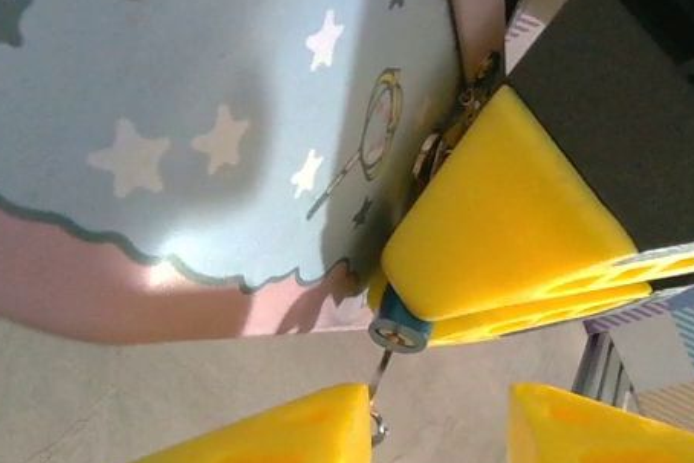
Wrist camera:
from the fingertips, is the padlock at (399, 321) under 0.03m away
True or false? True
